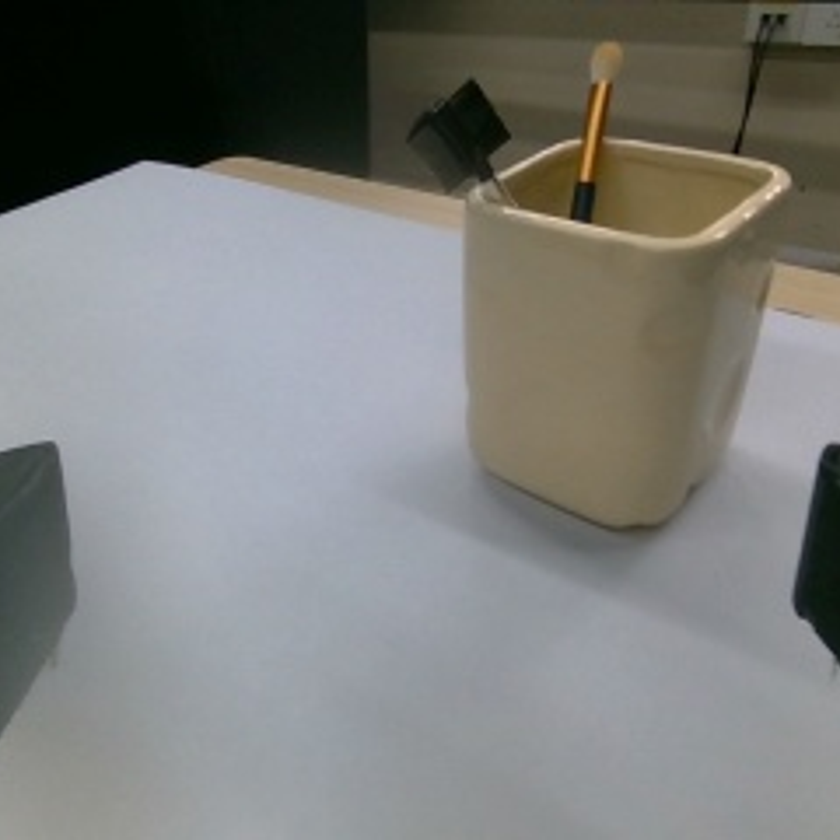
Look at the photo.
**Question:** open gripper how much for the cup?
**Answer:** 9.6 cm

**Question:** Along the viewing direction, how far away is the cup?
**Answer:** 21.4 cm

